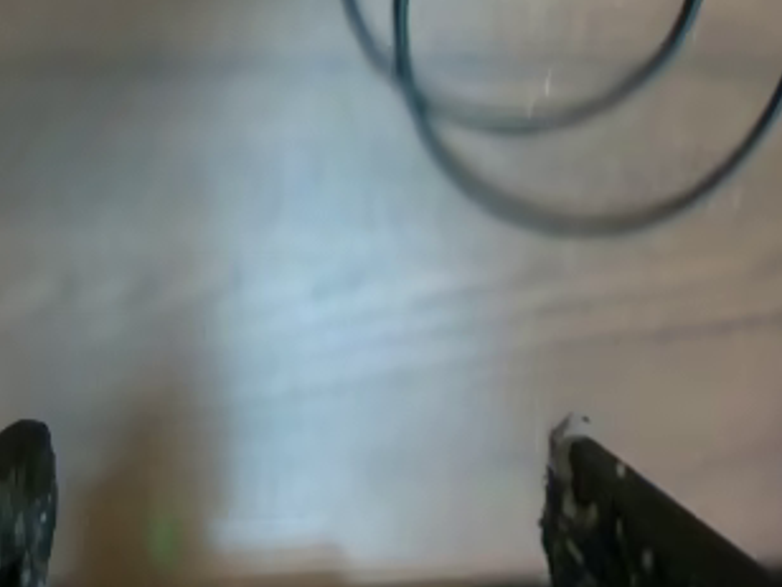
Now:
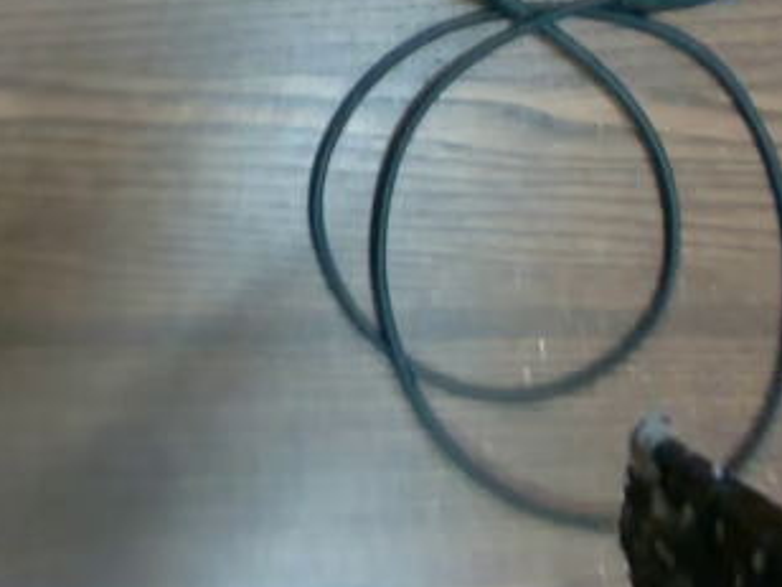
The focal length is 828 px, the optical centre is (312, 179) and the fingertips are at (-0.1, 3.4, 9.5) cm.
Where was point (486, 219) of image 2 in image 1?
out of view
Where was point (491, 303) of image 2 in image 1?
[505, 40]
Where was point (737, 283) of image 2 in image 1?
[751, 32]
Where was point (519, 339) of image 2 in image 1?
[527, 76]
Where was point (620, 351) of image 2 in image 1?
[622, 91]
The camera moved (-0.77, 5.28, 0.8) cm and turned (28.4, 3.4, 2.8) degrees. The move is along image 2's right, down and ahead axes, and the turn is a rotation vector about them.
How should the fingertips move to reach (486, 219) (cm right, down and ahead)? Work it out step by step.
In image 1: out of view, so can't triangulate
Depth by eye ≈ 26.7 cm
Right of the camera = (x - centre x) * depth / focal length = (486 - 312) * 26.7 / 828 = 5.6 cm
Down from the camera = (y - centre y) * depth / focal length = (219 - 179) * 26.7 / 828 = 1.3 cm
Offset = (right, down, depth) - fingertips = (5.6, 1.3, 26.7) - (-0.1, 3.4, 9.5) = (5.7, -2.1, 17.2) cm
Would closing now pinch that exact spot? no
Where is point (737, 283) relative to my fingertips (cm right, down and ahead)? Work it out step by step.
In image 1: (751, 32)
Lens distortion: small
With the camera's turn undone = (751, 32) rotated by (-28.4, -3.4, -2.8) degrees = (704, 431)
Parallax in y = 431 - 283 = 148 px
Pixels from centre = 431 - 179 = 252 px
Depth = (focal length * move down - pixels from centre * move ahead) / parallax = (828 * 5.28 - 252 * 0.8) / 148 = (4371.84 - 201.6) / 148 = 4170.24 / 148 = 28.2 cm
Right of the camera = (x - centre x) * depth / focal length = (737 - 312) * 28.2 / 828 = 14.5 cm
Down from the camera = (y - centre y) * depth / focal length = (283 - 179) * 28.2 / 828 = 3.5 cm
Offset = (right, down, depth) - fingertips = (14.5, 3.5, 28.2) - (-0.1, 3.4, 9.5) = (14.6, 0.1, 18.7) cm
Would closing now pinch that exact spot? no
